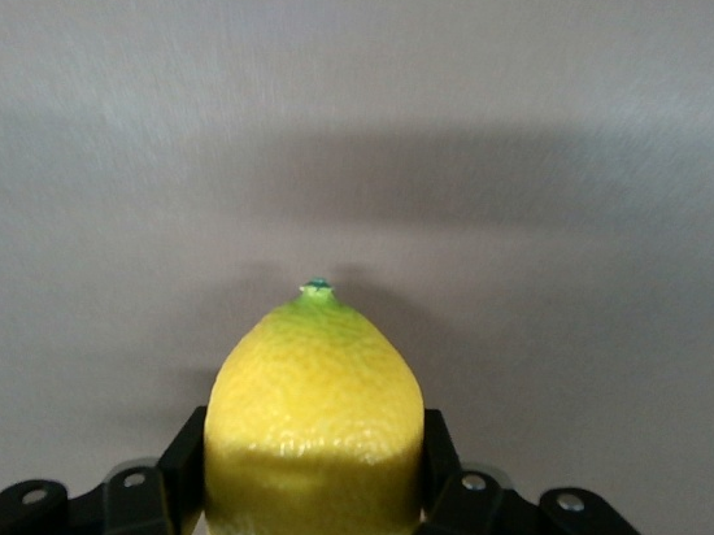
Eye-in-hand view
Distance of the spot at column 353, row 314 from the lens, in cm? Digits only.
14.7
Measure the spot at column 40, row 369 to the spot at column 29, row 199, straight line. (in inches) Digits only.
2.3
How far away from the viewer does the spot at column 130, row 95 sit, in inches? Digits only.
6.0
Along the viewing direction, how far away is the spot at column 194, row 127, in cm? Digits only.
15.5
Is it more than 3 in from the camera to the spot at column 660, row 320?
Yes
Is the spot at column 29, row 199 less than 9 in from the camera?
Yes
